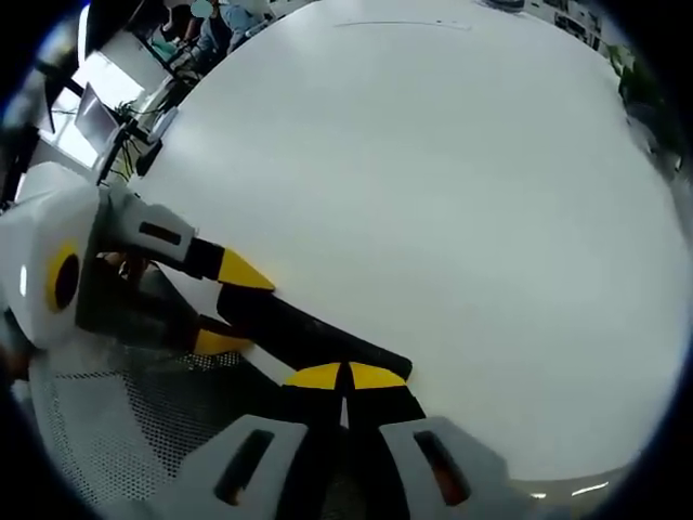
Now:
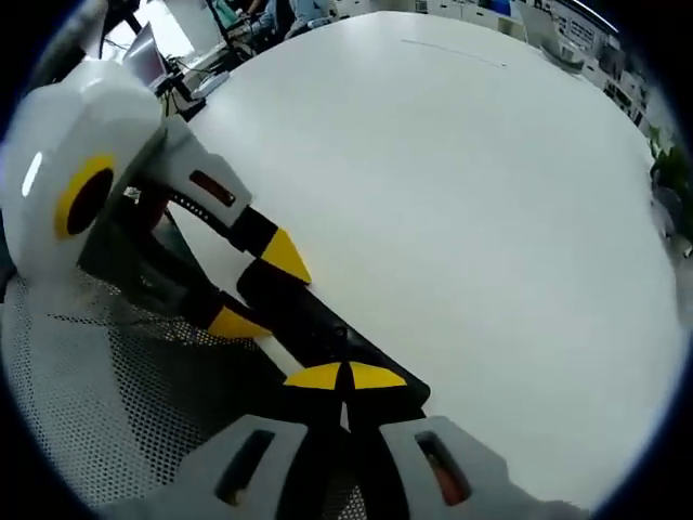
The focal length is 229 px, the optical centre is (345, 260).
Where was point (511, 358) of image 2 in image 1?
[499, 320]
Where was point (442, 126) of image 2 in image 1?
[378, 99]
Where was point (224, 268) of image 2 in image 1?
[202, 295]
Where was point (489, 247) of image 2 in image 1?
[448, 207]
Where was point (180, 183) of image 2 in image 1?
[134, 237]
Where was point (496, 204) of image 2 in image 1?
[448, 160]
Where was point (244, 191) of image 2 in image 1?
[186, 227]
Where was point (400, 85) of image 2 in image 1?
[332, 71]
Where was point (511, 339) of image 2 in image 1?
[495, 300]
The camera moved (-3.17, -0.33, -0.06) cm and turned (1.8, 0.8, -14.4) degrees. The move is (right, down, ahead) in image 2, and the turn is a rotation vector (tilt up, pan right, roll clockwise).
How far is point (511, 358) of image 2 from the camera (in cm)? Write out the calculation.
Same point in image 1: (499, 320)
Lens distortion: too large to triangulate
Estimated depth ≈ 11.3 cm
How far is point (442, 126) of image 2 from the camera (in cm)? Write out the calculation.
Same point in image 1: (378, 99)
Lens distortion: too large to triangulate
Estimated depth ≈ 19.3 cm
